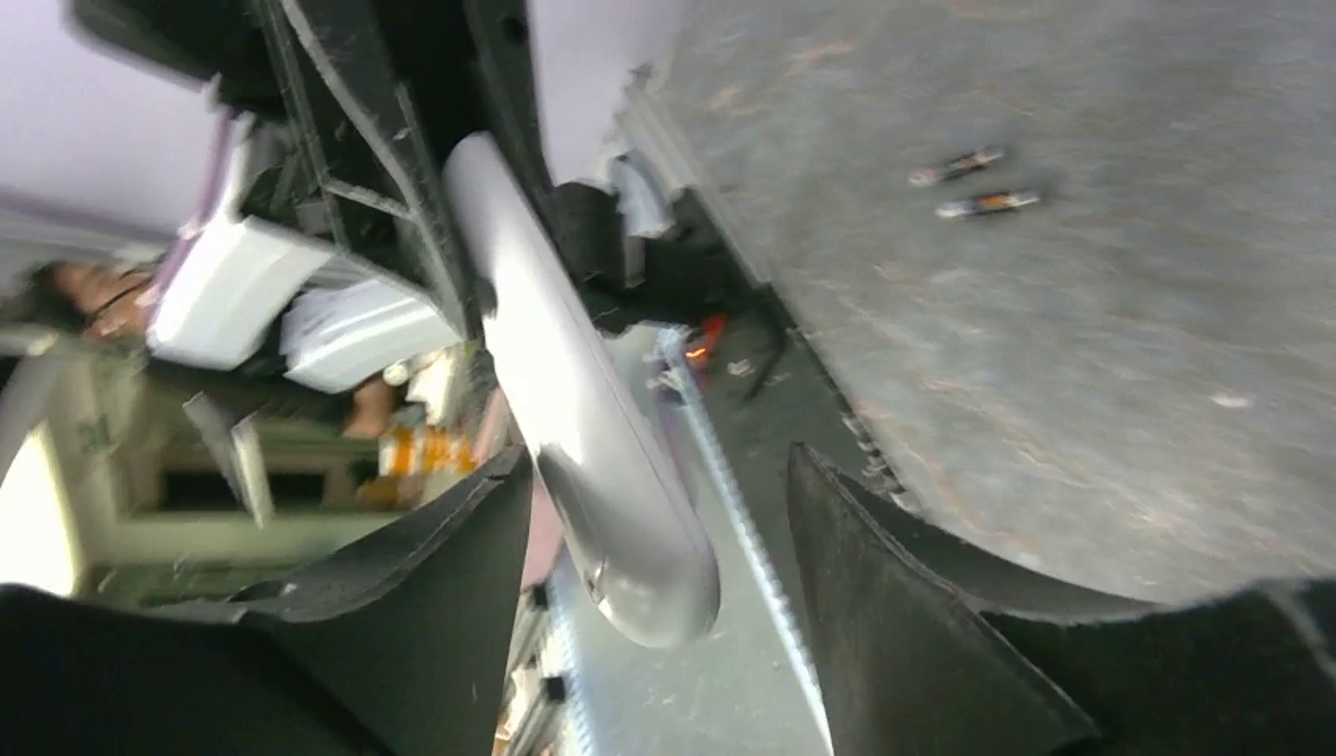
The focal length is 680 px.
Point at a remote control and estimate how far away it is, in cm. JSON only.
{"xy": [575, 396], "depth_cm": 13.9}
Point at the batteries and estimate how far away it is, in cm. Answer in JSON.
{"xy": [991, 205], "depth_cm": 28.8}
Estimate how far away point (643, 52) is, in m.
0.68
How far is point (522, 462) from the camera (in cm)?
13.5
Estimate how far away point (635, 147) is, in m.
0.66
